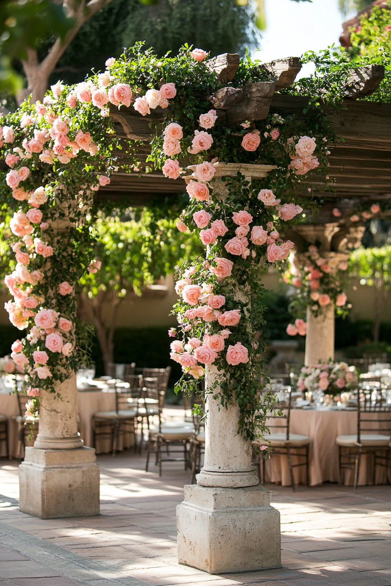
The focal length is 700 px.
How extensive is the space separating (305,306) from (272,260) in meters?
5.48

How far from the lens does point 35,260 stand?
231 inches

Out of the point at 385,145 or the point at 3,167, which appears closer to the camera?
the point at 385,145

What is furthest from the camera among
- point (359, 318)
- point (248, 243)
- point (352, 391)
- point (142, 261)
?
point (359, 318)

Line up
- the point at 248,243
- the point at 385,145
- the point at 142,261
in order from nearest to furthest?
the point at 248,243
the point at 385,145
the point at 142,261

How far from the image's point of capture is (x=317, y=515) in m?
6.10

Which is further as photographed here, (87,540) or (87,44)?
(87,44)

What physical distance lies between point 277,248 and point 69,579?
235 centimetres

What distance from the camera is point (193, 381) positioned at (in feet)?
14.7

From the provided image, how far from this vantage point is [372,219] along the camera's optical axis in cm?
953

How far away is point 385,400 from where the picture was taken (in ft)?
25.3

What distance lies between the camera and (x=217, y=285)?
14.6 ft

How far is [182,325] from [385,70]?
227 cm

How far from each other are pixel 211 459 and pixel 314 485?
11.5 ft

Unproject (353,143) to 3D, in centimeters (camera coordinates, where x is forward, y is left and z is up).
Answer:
(540, -122, 116)

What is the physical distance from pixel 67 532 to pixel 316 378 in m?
3.91

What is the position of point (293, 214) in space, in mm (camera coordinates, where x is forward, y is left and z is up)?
(4633, -648, 518)

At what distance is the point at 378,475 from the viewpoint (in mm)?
7730

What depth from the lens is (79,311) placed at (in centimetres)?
1562

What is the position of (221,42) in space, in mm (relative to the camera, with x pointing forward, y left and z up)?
(13961, -517, 4988)

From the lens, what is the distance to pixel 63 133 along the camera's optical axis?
4.97 meters

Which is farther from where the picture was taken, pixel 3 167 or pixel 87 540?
pixel 3 167

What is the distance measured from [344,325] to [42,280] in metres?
15.0
